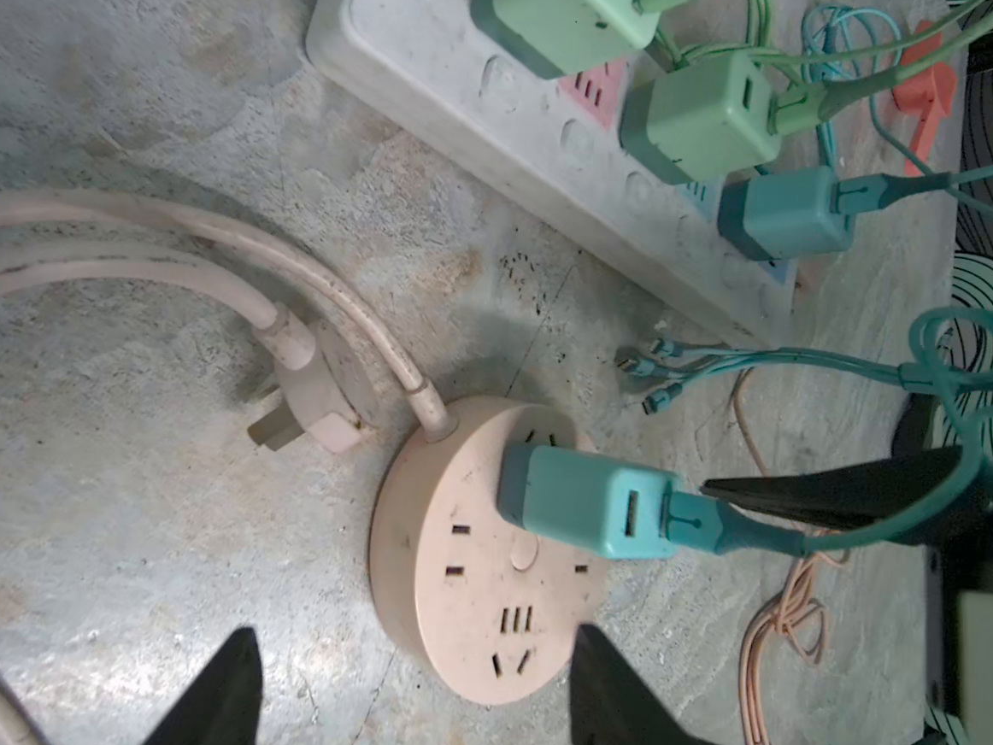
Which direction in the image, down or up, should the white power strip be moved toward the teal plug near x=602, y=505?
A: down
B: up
A
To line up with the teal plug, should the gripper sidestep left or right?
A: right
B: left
A
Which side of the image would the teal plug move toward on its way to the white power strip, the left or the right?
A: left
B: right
A
